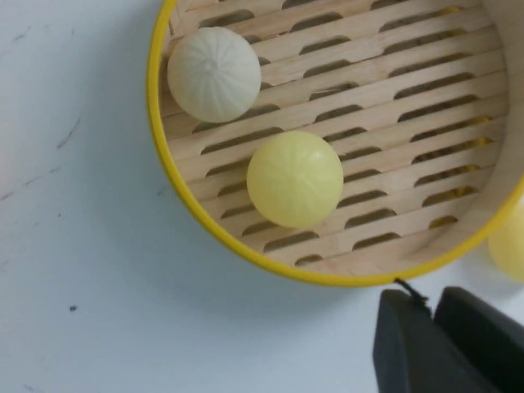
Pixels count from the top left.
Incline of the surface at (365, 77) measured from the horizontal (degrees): 2 deg
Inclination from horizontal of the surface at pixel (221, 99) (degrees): 36 deg
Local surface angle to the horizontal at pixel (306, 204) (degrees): 26 deg
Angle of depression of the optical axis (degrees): 83 deg
